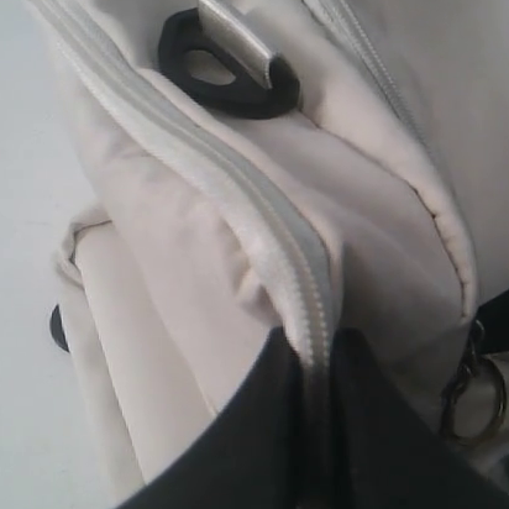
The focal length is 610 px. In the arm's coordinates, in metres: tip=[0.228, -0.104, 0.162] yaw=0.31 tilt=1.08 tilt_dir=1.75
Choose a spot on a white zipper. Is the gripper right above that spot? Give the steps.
White zipper: at (289, 260)
Spot straight below the gripper: (317, 372)
Error right in the image ≈ -0.011 m
Error up in the image ≈ 0.010 m
Image right, in the arm's axes = (cos(yaw), sin(yaw)) = (cos(0.31), sin(0.31)) = (0.952, 0.305)
Image up, in the arm's axes = (-sin(yaw), cos(yaw)) = (-0.305, 0.952)
Move = error right × image right + error up × image up = -0.011 × (0.952, 0.305) + 0.010 × (-0.305, 0.952) = (-0.014, 0.006) m
New position = tip + move = (0.228, -0.104) + (-0.014, 0.006) = (0.214, -0.098) m
Distance to move = √((-0.014)² + 0.006²) = 0.015 m
Lined up (within 0.02 m)? 0.015 < 0.02, so yes
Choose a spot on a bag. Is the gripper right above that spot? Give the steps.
Bag: at (467, 72)
Spot straight below the gripper: (317, 372)
Error right in the image ≈ 0.085 m
Error up in the image ≈ 0.181 m
Image right, in the arm's axes = (cos(yaw), sin(yaw)) = (cos(0.31), sin(0.31)) = (0.952, 0.305)
Image up, in the arm's axes = (-sin(yaw), cos(yaw)) = (-0.305, 0.952)
Move = error right × image right + error up × image up = 0.085 × (0.952, 0.305) + 0.181 × (-0.305, 0.952) = (0.026, 0.198) m
New position = tip + move = (0.228, -0.104) + (0.026, 0.198) = (0.254, 0.094) m
Distance to move = √(0.026² + 0.198²) = 0.200 m
Lined up (within 0.02 m)? 0.200 ≥ 0.02, so no
